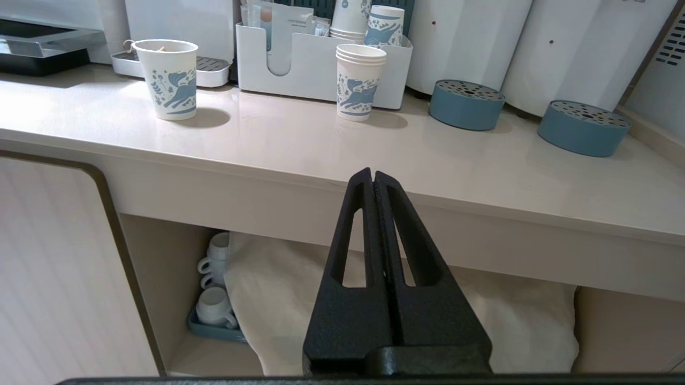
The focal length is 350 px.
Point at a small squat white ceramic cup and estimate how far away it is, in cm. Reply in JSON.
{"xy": [360, 58], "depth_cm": 48.6}
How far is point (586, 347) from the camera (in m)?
0.67
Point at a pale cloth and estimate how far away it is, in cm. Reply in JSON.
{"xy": [522, 306], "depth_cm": 65.4}
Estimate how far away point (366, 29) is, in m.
0.59
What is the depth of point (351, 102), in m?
0.53
